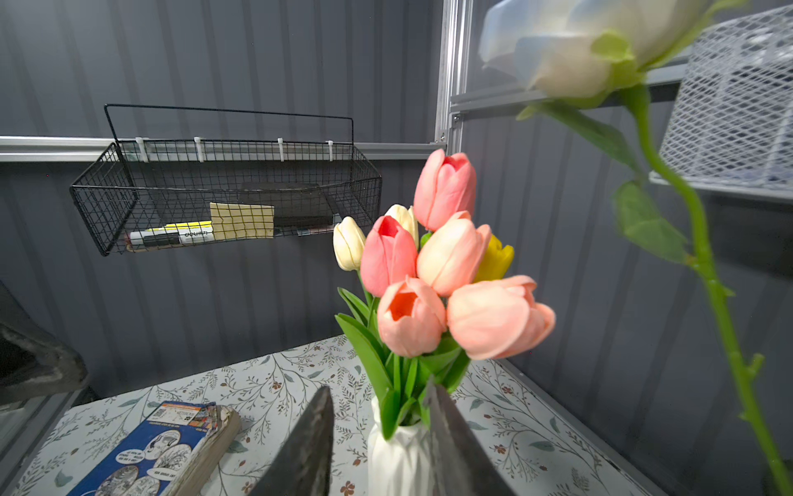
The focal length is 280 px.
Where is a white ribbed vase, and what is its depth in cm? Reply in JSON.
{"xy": [400, 469], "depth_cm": 21.1}
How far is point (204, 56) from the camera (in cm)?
43.5
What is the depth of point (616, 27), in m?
0.080
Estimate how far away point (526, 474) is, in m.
0.358
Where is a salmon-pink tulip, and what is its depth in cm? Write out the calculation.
Position in the image: (499, 323)
Opposite edges: (449, 328), (549, 307)
Apparent size = √((549 - 449)² + (328 - 307)²) = 102 px
Physical size ≈ 4.2 cm
Distance from the camera = focal length · physical size / apparent size = 280 · 4.2 / 102 = 11.5 cm
